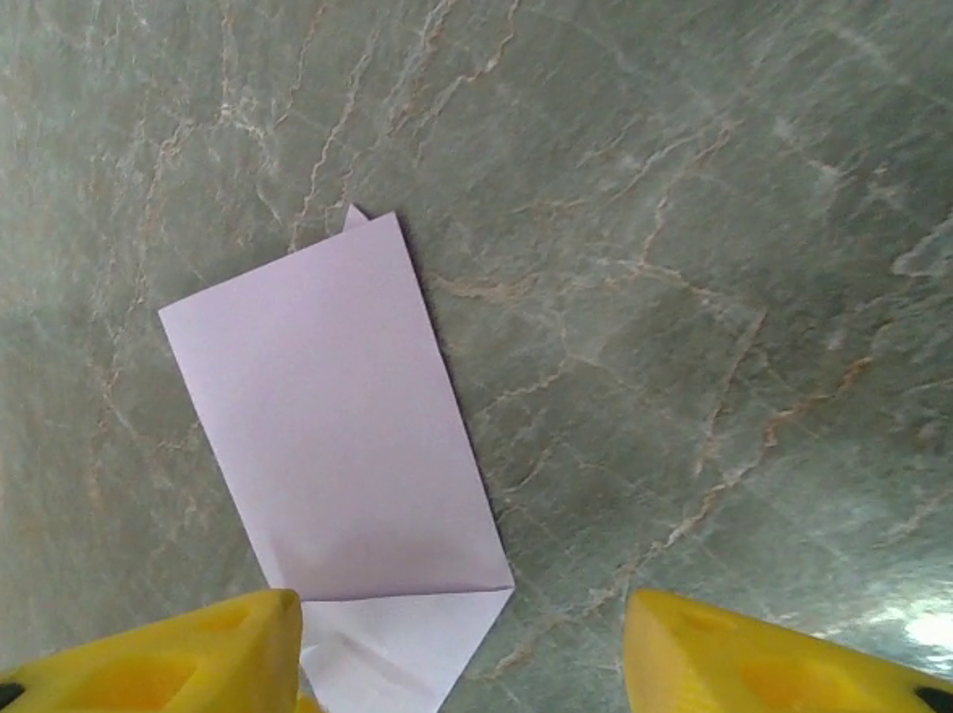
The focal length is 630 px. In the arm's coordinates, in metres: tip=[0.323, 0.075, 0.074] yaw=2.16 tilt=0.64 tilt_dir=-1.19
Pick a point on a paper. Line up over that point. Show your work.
Paper: pixel (311, 359)
Spot straight below the gripper: (621, 473)
Gap right in the image ≈ -0.095 m
Gap up in the image ≈ 0.011 m
Image right, in the arm's axes = (cos(yaw), sin(yaw)) = (cos(2.16), sin(2.16)) = (-0.556, 0.831)
Image up, in the arm's axes = (-sin(yaw), cos(yaw)) = (-0.831, -0.556)
Move = gap right × image right + gap up × image up = -0.095 × (-0.556, 0.831) + 0.011 × (-0.831, -0.556) = (0.044, -0.085) m
Goal = tip + move = (0.323, 0.075) + (0.044, -0.085) = (0.367, -0.010) m
Length of the move = √(0.044² + (-0.085)²) = 0.096 m
Lined up already (within 0.02 m)? 0.096 ≥ 0.02, so no
